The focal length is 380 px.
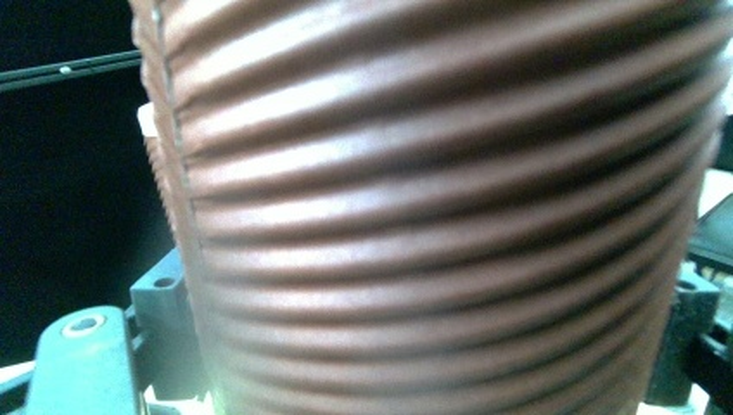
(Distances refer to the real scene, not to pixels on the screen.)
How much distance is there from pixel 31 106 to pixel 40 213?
294 millimetres

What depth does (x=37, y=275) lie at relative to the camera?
1.07m

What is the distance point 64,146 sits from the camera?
106.1cm

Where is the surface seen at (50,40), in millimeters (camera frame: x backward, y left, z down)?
(-988, 833, -440)

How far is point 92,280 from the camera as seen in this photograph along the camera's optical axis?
3.850ft

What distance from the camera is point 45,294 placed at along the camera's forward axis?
109.5 centimetres

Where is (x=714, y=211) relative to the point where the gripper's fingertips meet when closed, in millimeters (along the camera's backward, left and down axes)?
(-926, -962, 7)

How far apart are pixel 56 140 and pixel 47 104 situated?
98mm

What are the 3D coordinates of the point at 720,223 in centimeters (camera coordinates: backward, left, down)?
(-99.9, -94.8, 4.5)

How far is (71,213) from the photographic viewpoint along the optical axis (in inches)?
43.46

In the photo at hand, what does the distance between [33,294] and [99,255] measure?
0.18 metres

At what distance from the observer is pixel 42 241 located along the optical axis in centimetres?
106.9

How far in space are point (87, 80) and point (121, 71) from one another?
0.311 ft

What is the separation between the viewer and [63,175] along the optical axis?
1.07 metres

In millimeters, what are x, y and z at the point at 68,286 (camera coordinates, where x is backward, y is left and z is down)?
(-1130, 902, 240)

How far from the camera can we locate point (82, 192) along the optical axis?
111.2 centimetres

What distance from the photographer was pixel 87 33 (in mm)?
1038

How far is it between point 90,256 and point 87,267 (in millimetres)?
33

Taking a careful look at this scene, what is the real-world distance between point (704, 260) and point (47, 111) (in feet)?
5.73

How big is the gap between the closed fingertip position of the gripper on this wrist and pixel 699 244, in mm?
1186
